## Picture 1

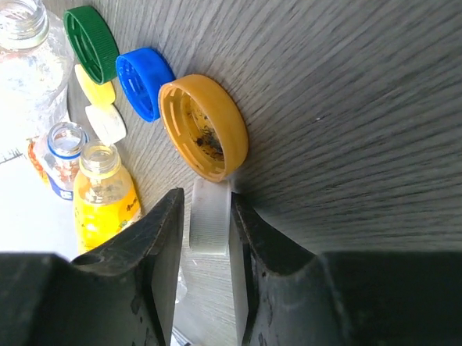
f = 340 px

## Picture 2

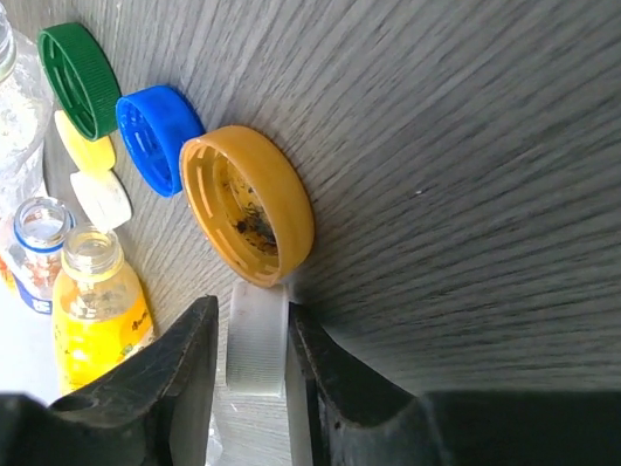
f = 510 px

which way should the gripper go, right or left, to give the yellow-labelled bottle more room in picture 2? right
